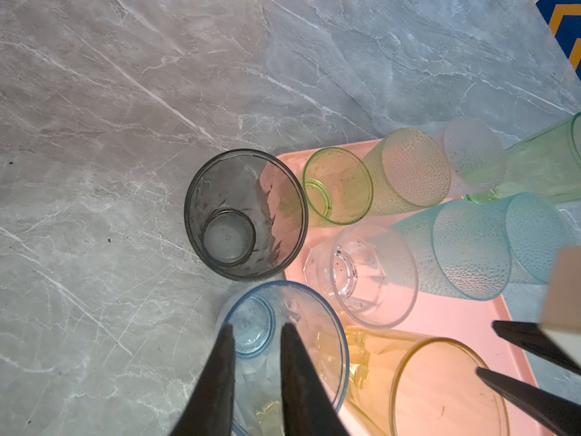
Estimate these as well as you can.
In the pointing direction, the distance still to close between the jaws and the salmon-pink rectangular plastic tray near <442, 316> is 0.171 metres.
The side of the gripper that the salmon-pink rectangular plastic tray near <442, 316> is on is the right.
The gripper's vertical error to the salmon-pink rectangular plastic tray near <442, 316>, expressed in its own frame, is 0.203 metres down.
